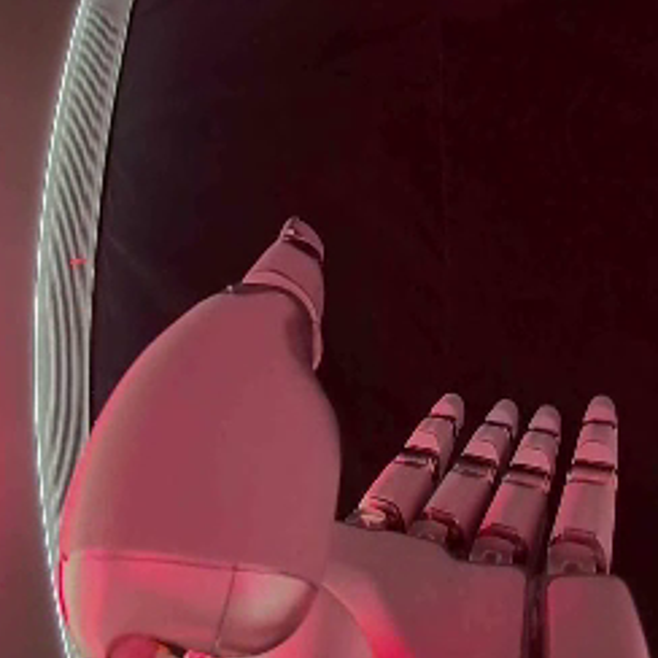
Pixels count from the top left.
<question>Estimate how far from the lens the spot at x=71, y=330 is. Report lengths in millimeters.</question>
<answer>It's 1175 millimeters away.</answer>
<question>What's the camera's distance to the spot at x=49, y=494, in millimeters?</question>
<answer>Looks like 1087 millimeters.</answer>
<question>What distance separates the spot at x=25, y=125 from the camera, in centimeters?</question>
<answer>Its depth is about 102.6 centimeters.</answer>
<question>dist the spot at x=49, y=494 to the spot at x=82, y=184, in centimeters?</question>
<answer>My estimate is 93.9 centimeters.</answer>
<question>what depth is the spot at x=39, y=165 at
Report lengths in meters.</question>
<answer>Depth: 1.075 meters.</answer>
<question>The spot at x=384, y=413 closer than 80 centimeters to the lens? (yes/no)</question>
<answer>yes</answer>
